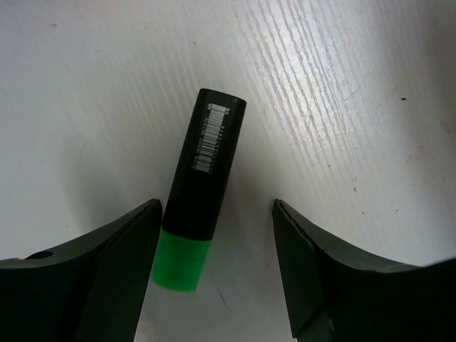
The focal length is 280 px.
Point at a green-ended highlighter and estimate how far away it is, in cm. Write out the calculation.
Position in the image: (200, 187)
Opposite edges: (171, 289), (224, 93)
Span in pixels = √((224 - 171)² + (289 - 93)²) = 203 px
Real span ≈ 10.3 cm
Depth = focal length × real span / span in pixels = 280 × 10.3 / 203 = 14.2 cm
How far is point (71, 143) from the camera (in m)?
0.151
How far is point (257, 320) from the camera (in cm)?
16.5
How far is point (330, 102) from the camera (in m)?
0.137
